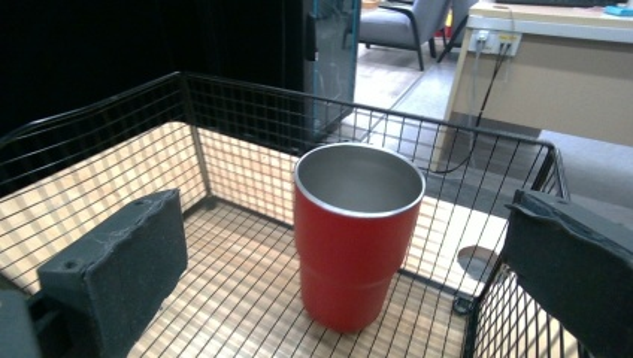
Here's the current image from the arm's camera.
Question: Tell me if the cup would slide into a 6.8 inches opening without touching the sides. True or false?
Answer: true

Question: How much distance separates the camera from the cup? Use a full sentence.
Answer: The cup appears at a camera distance of 7.2 inches.

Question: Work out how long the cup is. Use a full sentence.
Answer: End to end, the cup spans about 5.7 inches.

